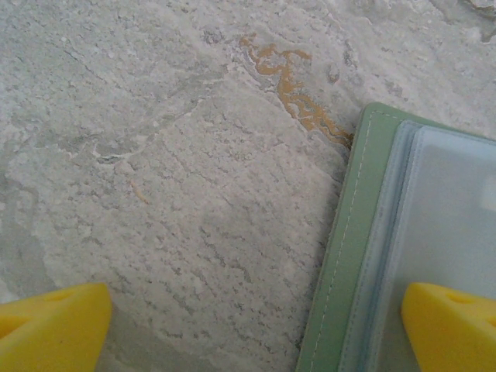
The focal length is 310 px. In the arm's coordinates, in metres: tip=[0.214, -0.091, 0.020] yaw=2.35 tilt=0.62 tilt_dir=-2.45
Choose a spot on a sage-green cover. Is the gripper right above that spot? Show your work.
Sage-green cover: at (381, 119)
Going straight down, the gripper lands at: (254, 295)
Gap right in the picture ≈ 0.042 m
Gap up in the picture ≈ 0.058 m
Picture right, in the arm's axes = (cos(yaw), sin(yaw)) = (cos(2.35), sin(2.35)) = (-0.703, 0.711)
Picture up, in the arm's axes = (-sin(yaw), cos(yaw)) = (-0.711, -0.703)
Move = gap right × picture right + gap up × picture up = 0.042 × (-0.703, 0.711) + 0.058 × (-0.711, -0.703) = (-0.071, -0.011) m
New position = tip + move = (0.214, -0.091) + (-0.071, -0.011) = (0.143, -0.102) m
Distance to move = √((-0.071)² + (-0.011)²) = 0.072 m
Lined up (within 0.02 m)? 0.072 ≥ 0.02, so no
